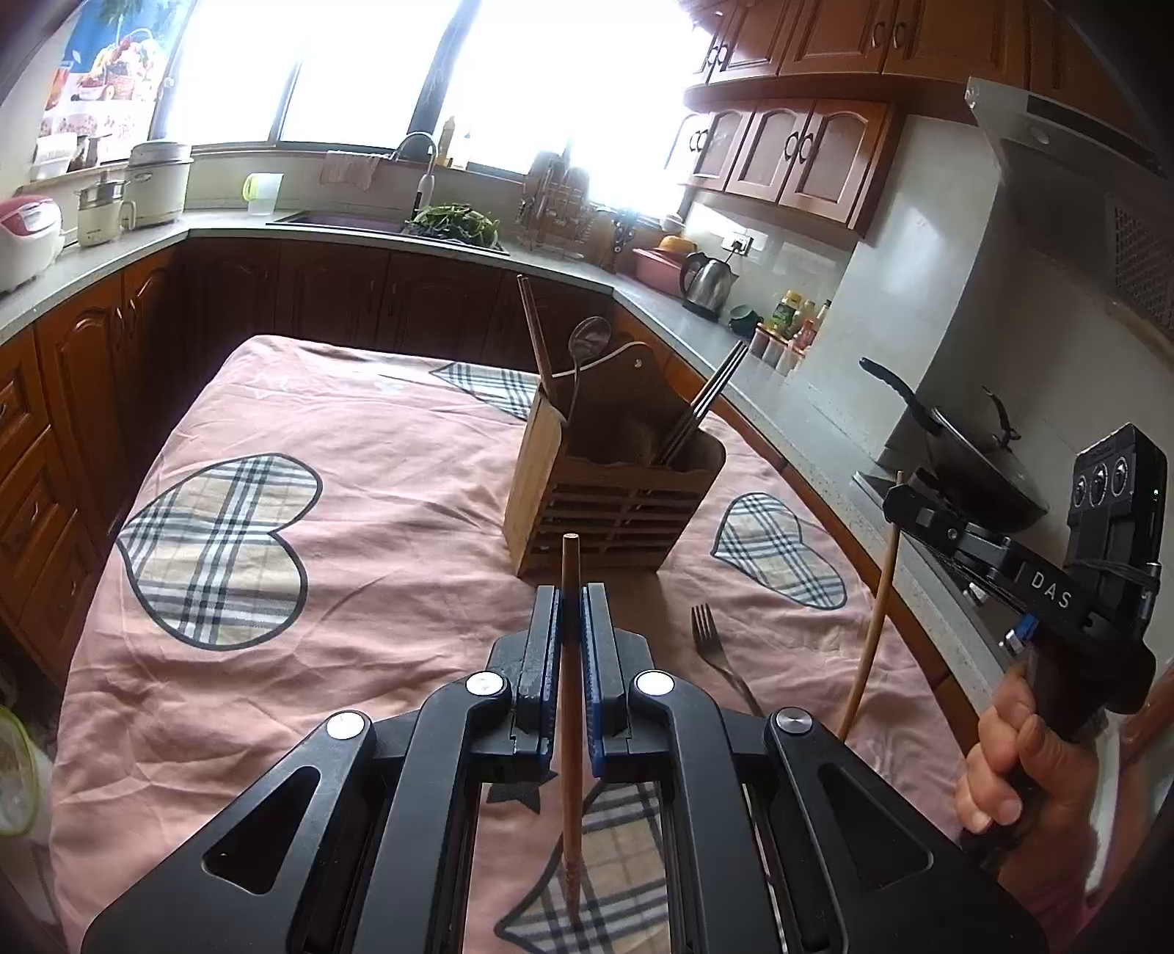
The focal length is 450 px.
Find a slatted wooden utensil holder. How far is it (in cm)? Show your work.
Pixel: (625, 511)
Edges: (608, 355), (617, 567)
Size in the image = sqrt((617 - 608)^2 + (567 - 355)^2) = 212 px
Real size: about 17.8 cm
Depth = focal length * real size / size in the image = 450 * 17.8 / 212 = 37.8 cm
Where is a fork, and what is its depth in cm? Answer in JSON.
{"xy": [706, 641], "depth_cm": 35.8}
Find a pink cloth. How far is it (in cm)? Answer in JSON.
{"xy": [438, 442], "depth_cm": 46.1}
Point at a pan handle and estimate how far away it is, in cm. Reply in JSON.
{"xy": [870, 365], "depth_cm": 62.2}
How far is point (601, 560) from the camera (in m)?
0.380
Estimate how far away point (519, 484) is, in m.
0.360
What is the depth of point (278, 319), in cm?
114.2
